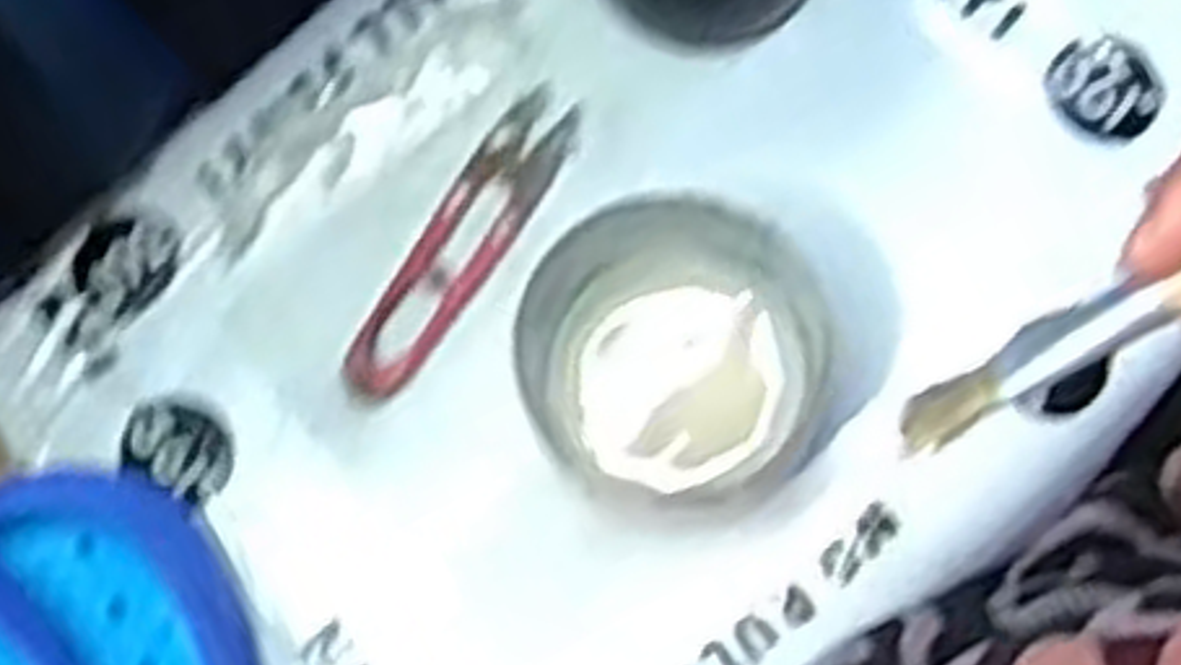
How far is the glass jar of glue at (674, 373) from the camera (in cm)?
47.7
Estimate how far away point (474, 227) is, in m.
0.504
